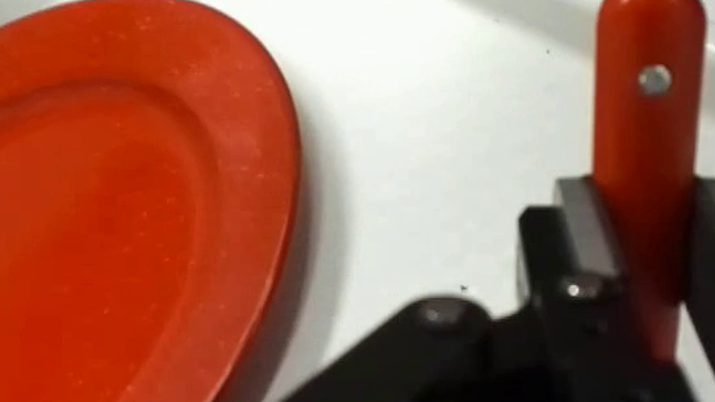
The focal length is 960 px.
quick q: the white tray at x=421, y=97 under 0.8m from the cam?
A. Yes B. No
A
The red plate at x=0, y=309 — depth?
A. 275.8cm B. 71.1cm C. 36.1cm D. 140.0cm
C
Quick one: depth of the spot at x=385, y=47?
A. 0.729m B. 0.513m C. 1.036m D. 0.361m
D
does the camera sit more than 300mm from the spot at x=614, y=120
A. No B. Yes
A
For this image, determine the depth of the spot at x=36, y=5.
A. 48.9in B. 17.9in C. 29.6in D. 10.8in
B
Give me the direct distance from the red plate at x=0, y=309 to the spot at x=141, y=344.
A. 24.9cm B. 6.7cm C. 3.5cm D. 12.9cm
B
